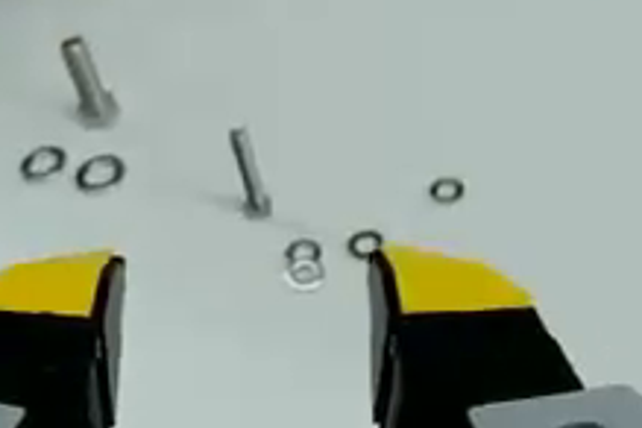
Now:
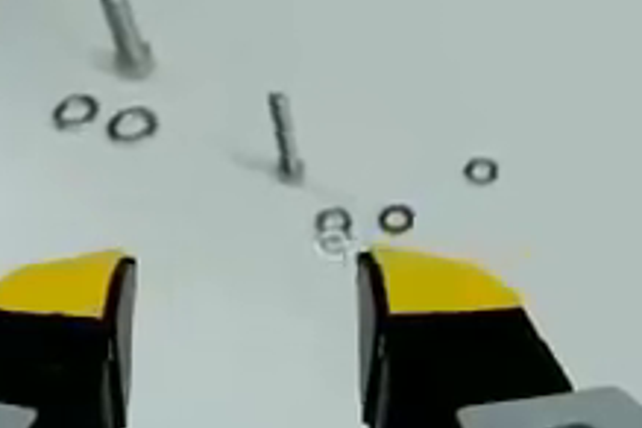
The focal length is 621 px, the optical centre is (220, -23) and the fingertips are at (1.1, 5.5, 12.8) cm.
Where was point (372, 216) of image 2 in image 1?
[341, 243]
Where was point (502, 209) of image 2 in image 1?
[471, 223]
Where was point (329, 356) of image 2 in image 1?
[309, 383]
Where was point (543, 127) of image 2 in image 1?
[506, 139]
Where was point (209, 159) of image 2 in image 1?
[176, 200]
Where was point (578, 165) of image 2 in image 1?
[544, 173]
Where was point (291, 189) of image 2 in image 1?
[259, 223]
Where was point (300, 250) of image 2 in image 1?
[271, 282]
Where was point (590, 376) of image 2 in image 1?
[598, 376]
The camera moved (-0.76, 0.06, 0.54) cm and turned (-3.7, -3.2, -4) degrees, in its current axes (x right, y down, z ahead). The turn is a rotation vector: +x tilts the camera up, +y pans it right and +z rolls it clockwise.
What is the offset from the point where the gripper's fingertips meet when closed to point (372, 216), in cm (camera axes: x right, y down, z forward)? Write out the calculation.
Match in image 1: (341, 243)
Lens distortion: too large to triangulate
Depth by eye ≈ 30.1 cm
Right of the camera ≈ 7.9 cm
Down from the camera ≈ 12.5 cm
Offset = (right, down, depth) - fingertips = (7.9, 12.5, 30.1) - (1.1, 5.5, 12.8) = (6.8, 7.0, 17.3) cm
Between the fingers? no
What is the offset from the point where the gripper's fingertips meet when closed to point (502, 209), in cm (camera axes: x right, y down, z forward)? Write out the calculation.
Match in image 1: (471, 223)
Lens distortion: too large to triangulate
Depth by eye ≈ 28.2 cm
Right of the camera ≈ 14.6 cm
Down from the camera ≈ 12.0 cm
Offset = (right, down, depth) - fingertips = (14.6, 12.0, 28.2) - (1.1, 5.5, 12.8) = (13.5, 6.5, 15.4) cm
Between the fingers? no
